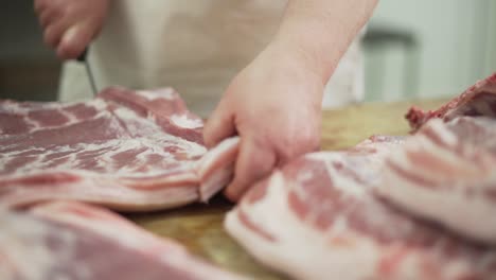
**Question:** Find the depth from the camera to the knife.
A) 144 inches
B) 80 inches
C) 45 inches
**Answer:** C) 45 inches

